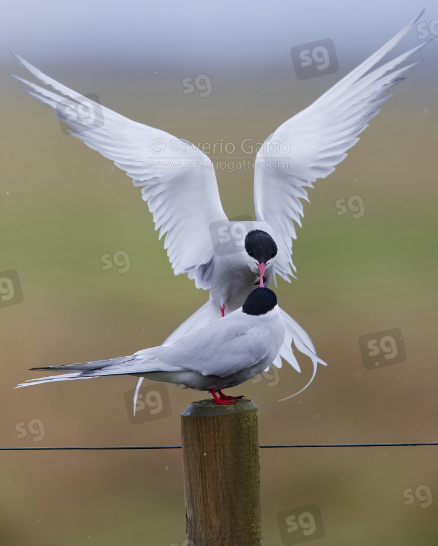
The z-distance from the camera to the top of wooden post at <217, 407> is 125.8 centimetres.
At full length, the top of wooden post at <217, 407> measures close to 10.0 centimetres.
